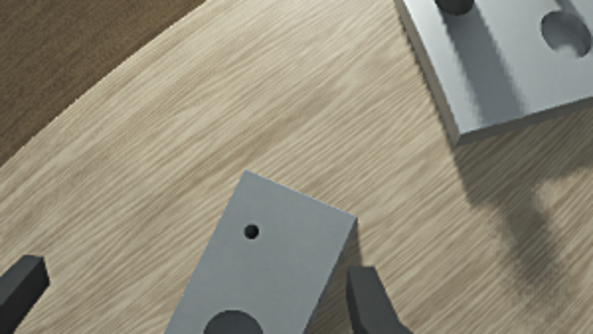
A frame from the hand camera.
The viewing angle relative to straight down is 20°.
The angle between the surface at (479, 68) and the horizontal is 0°.
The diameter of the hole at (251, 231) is 0.8 centimetres.
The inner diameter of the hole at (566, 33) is 3.5 centimetres.
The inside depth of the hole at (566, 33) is 1.2 centimetres.
